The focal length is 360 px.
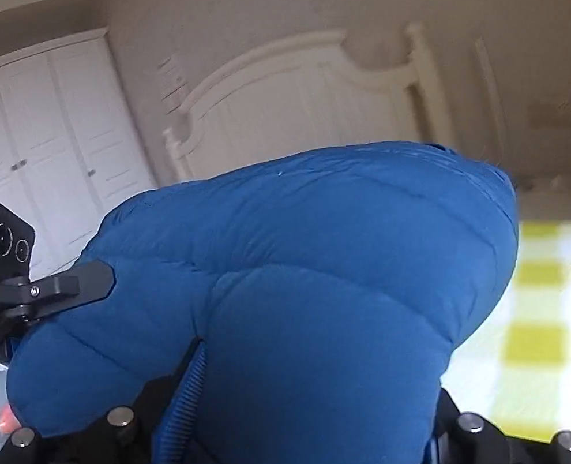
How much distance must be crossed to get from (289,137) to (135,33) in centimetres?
123.9

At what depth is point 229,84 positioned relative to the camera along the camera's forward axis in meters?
1.468

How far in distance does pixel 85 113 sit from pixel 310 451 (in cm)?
221.5

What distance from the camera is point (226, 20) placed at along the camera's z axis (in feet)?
4.469

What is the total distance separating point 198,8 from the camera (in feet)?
4.644

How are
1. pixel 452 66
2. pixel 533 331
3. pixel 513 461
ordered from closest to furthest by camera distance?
1. pixel 513 461
2. pixel 533 331
3. pixel 452 66

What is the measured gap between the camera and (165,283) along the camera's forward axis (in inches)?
5.19

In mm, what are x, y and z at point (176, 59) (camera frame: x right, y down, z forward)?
(-562, -895, 1638)

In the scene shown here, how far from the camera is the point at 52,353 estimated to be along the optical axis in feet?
0.438

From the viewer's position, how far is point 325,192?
0.121 meters

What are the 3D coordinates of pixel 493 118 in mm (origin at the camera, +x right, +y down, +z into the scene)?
(623, -357, 916)

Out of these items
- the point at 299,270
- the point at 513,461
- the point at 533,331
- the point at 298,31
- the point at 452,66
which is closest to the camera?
the point at 513,461

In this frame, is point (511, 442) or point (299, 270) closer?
point (511, 442)

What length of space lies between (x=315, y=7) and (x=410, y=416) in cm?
135.5

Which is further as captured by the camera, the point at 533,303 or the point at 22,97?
the point at 22,97

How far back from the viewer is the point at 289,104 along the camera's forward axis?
52.58 inches

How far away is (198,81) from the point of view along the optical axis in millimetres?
1611

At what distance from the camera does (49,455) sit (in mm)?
60

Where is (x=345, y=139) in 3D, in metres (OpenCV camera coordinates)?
(0.213, -0.335, 1.254)

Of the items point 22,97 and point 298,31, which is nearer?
point 298,31

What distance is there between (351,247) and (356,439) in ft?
0.173

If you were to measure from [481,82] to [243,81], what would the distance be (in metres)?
0.935

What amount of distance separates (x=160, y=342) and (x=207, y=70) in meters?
1.676
